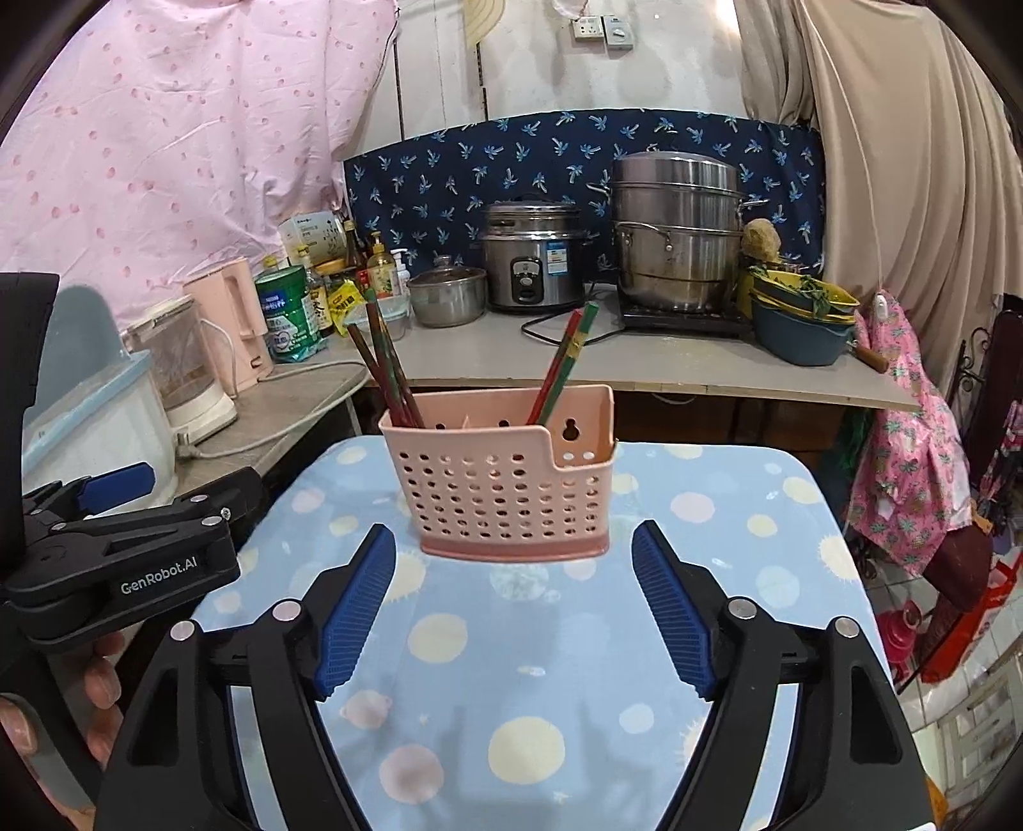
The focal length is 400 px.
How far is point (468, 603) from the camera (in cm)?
32.2
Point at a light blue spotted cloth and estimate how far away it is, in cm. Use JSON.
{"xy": [506, 697], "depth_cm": 24.4}
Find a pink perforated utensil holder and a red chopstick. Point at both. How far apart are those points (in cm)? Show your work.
Pink perforated utensil holder: at (495, 489), depth ≈ 31.9 cm
Red chopstick: at (577, 316), depth ≈ 29.9 cm
Gap in the image plane ≈ 15.1 cm
Depth gap = 31.9 − 29.9 = 2.0 cm
Distance = √(gap in the image plane² + depth gap²) = √(15.1² + 2.0²) = 15.2 cm
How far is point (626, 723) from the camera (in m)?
0.21
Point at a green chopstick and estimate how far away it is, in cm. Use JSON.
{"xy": [545, 413], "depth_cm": 32.8}
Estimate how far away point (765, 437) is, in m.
0.70
